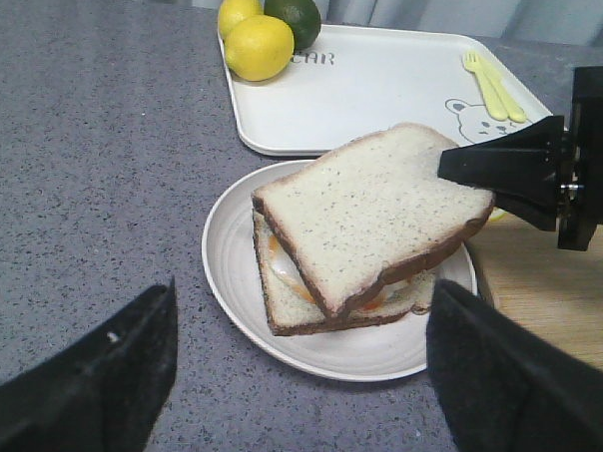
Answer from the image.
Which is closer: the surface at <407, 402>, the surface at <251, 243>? The surface at <407, 402>
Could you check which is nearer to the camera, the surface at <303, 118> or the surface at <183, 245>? The surface at <183, 245>
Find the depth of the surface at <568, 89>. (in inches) 26.2 inches
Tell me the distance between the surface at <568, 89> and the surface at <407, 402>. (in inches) 21.8 inches
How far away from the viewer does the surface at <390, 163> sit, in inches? 12.8 inches
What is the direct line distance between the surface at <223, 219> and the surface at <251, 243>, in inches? 1.1 inches
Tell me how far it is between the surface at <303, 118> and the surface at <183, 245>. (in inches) 8.3 inches
